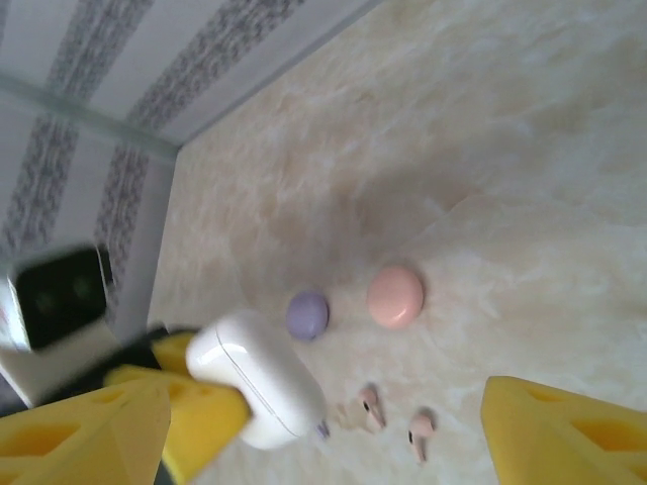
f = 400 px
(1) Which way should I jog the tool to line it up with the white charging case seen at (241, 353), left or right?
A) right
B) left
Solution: B
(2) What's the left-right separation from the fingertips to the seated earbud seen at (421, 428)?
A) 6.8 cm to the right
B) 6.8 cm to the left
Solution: A
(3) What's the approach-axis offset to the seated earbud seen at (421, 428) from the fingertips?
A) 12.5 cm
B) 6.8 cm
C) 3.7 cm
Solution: A
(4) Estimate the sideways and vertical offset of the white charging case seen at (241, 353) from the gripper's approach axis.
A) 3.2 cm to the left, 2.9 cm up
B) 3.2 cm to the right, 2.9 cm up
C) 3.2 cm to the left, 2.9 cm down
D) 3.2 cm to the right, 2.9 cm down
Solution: C
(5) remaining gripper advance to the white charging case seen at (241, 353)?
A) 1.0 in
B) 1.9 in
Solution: B
